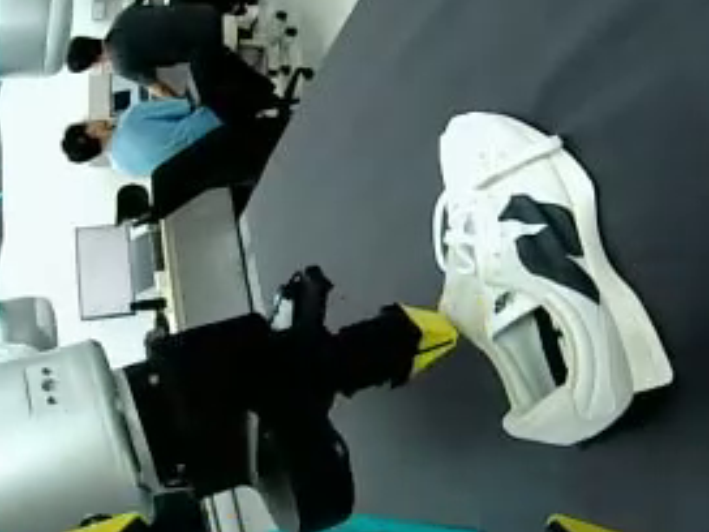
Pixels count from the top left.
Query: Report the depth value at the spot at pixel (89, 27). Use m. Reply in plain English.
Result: It's roughly 3.80 meters from the lens.
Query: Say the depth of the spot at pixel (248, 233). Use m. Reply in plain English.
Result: Looks like 1.24 meters.
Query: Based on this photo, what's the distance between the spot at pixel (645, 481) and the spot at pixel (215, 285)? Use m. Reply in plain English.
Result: ~3.54 meters
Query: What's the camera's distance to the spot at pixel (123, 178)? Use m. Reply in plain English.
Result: 3.55 meters, roughly.
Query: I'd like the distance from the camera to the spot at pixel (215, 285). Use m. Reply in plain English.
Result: Approximately 3.69 meters.
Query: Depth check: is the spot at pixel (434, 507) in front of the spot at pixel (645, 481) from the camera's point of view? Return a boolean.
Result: false
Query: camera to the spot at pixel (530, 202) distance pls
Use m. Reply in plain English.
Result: Somewhere near 0.39 meters.
